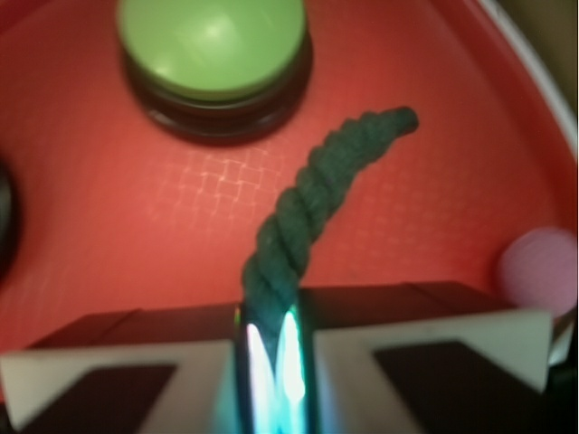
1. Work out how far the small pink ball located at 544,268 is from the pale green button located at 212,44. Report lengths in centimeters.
It's about 16.9 cm.
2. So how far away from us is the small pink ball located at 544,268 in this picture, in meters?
It's roughly 0.123 m from the lens.
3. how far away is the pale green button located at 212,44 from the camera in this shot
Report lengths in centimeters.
10.9 cm from the camera.
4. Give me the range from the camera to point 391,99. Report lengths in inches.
Depth: 6.0 in.
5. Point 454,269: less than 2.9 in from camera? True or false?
False.
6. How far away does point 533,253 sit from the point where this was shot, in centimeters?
Around 12.7 cm.
